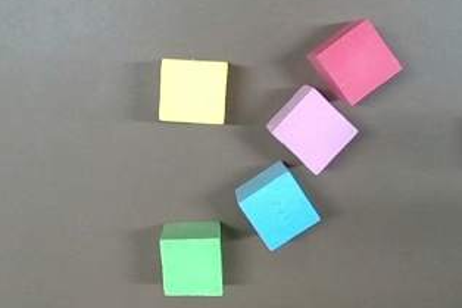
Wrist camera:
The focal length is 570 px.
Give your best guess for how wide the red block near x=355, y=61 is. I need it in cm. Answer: 6.5 cm.
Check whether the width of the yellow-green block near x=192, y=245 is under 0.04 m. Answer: No.
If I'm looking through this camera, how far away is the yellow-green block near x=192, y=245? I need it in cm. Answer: 56.3 cm.
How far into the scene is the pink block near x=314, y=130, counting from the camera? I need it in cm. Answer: 54.8 cm.
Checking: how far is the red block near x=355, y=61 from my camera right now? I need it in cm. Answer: 54.0 cm.
